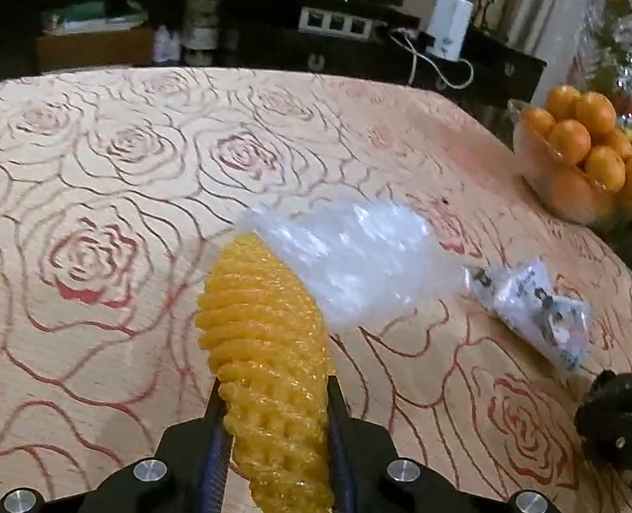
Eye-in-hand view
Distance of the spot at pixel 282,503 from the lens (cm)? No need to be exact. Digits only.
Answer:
9
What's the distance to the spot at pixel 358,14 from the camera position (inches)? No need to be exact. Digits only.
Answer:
47
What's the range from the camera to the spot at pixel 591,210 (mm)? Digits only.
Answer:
396
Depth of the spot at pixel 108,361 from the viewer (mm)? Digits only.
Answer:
181
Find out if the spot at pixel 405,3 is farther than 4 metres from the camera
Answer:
no
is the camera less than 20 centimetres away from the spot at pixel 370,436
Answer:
yes
